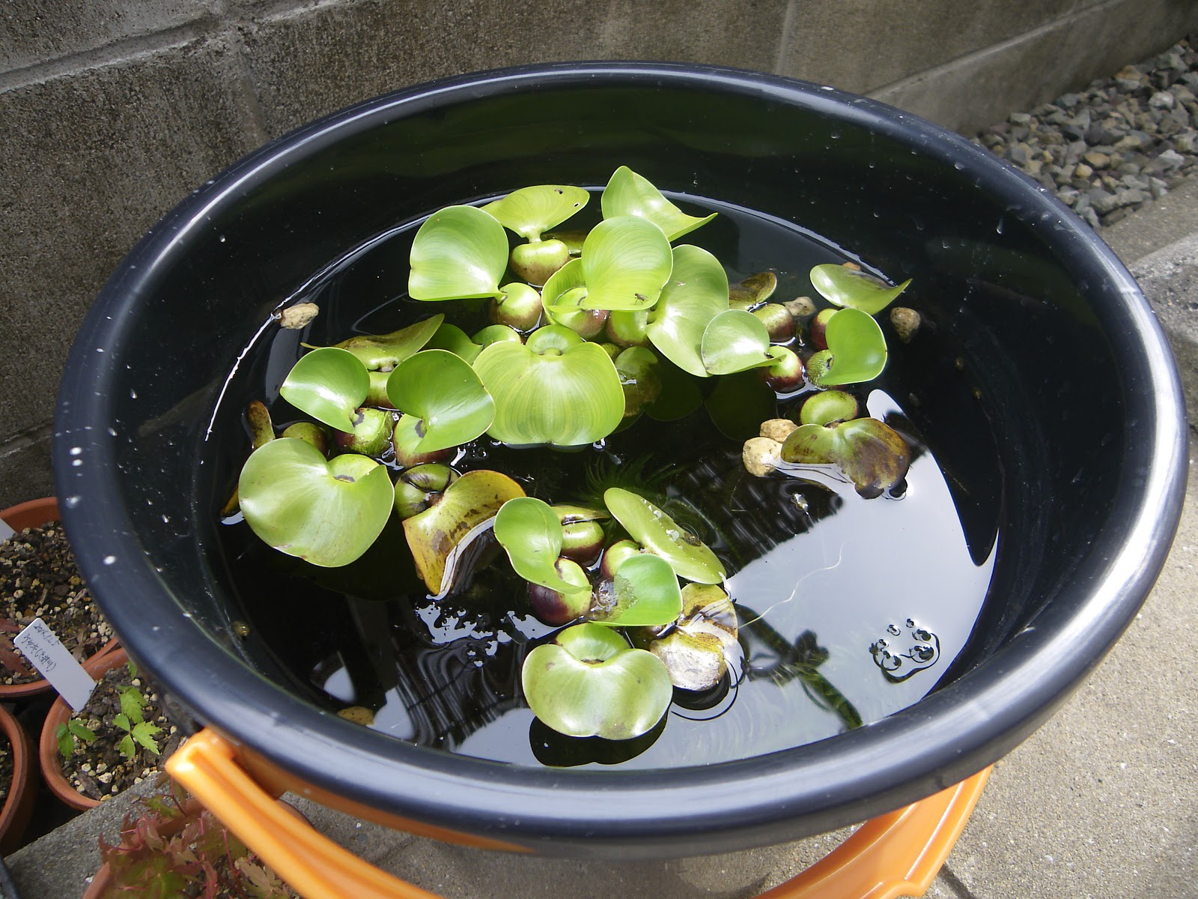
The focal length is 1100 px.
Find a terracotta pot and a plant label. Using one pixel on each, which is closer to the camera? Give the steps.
Terracotta pot: at (63, 718), depth ≈ 70.4 cm
Plant label: at (55, 663), depth ≈ 58.3 cm
Compare the depths: 58.3 < 70.4
Answer: plant label
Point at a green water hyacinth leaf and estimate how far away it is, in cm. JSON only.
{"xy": [596, 685], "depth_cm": 41.6}
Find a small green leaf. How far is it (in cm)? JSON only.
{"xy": [314, 501], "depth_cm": 45.3}
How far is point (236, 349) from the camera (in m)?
0.529
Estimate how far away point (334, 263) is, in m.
0.576
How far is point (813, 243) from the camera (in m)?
0.599
